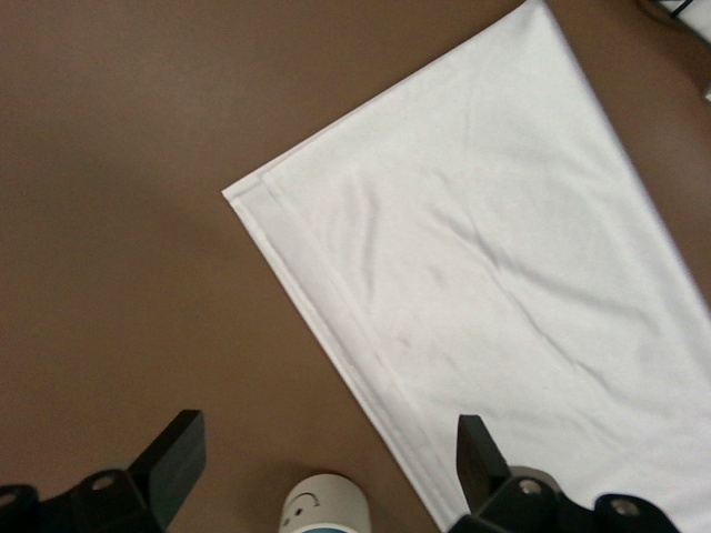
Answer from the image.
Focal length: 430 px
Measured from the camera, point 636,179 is 0.43 metres away.
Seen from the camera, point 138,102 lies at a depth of 0.40 metres.
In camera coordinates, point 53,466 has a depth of 0.43 metres.
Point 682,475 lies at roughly 0.47 metres from the camera.
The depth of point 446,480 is 0.45 metres.
